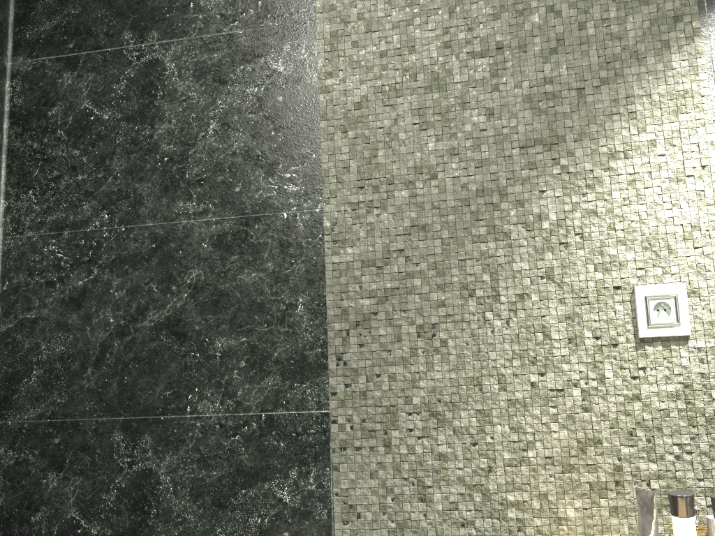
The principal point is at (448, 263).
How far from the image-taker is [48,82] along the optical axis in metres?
1.90

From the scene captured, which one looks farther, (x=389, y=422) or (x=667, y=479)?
(x=389, y=422)

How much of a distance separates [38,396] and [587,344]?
5.15ft

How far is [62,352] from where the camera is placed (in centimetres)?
177

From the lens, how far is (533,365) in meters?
1.55

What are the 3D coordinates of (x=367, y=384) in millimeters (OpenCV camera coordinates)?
(-215, 320, 1607)

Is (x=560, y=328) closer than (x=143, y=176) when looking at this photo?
Yes

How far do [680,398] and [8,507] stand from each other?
187cm

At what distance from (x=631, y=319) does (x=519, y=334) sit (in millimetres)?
281

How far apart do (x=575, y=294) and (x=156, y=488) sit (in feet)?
4.11

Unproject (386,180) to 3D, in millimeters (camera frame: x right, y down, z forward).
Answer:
(-171, -228, 1672)

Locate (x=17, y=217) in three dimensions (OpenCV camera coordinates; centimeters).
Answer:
(-132, -14, 186)

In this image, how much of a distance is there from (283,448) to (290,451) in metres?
0.02

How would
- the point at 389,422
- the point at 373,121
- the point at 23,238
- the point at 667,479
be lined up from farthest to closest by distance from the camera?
the point at 23,238
the point at 373,121
the point at 389,422
the point at 667,479

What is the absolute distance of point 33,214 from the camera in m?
1.85

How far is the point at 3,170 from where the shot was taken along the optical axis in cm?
189

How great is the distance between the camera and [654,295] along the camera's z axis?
59.1 inches

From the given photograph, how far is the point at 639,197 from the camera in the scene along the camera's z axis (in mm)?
1551

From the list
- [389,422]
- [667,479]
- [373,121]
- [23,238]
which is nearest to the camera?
[667,479]

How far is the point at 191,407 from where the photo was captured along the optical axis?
1.69 metres

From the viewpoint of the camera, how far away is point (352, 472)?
1.58 meters

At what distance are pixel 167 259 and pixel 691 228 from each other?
56.5 inches

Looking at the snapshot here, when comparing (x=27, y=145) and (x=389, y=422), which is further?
(x=27, y=145)
